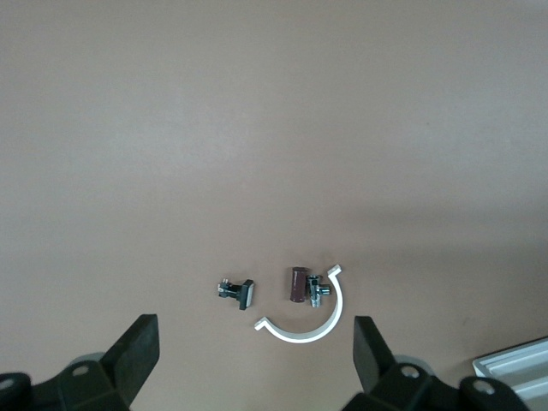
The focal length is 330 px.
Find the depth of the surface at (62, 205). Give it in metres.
0.628
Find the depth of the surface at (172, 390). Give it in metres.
0.667
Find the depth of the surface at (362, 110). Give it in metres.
0.591
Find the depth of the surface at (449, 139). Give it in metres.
0.593
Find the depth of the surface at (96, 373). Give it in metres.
0.108
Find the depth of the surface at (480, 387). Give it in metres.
0.095
